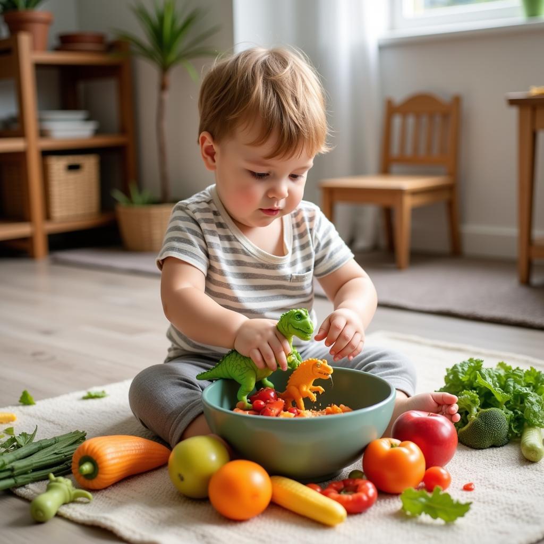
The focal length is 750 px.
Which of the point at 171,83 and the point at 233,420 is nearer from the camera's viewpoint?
the point at 233,420

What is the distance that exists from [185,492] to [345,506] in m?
0.20

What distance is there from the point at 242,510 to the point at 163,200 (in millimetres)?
2506

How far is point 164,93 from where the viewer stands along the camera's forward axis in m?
3.16

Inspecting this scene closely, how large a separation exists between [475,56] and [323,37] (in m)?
0.59

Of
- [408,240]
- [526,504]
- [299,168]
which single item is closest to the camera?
[526,504]

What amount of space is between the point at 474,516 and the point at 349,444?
169 millimetres

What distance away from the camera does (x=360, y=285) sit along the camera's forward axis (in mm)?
1270

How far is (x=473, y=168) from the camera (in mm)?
2936

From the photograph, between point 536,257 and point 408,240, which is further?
point 408,240

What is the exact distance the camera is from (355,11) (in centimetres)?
301

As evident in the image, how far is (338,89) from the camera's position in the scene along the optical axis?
301 centimetres

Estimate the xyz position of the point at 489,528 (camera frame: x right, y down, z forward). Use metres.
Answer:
(0.25, 0.30, 0.87)

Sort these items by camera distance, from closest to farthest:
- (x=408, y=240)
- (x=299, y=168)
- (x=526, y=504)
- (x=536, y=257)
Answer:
(x=526, y=504) < (x=299, y=168) < (x=536, y=257) < (x=408, y=240)

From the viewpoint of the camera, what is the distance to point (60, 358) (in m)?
1.66

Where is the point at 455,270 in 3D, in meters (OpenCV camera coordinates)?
(0.65, -0.01, 2.66)

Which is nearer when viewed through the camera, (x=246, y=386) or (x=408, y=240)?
(x=246, y=386)

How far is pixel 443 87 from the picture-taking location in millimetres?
2965

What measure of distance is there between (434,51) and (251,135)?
6.85ft

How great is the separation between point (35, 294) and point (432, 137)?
1649 millimetres

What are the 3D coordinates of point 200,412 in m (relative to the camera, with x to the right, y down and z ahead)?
(-0.10, 0.20, 1.08)

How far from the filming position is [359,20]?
3008mm

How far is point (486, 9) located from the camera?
2.90 meters
